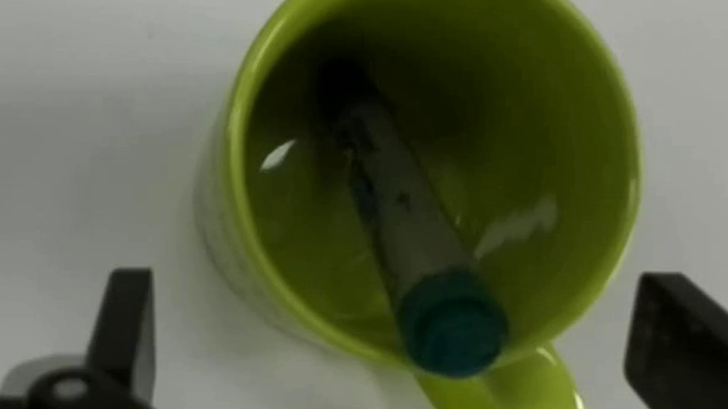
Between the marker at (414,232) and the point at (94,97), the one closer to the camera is the marker at (414,232).
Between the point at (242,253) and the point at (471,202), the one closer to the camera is the point at (242,253).
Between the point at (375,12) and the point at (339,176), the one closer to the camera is the point at (375,12).
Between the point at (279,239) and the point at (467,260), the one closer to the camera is the point at (467,260).
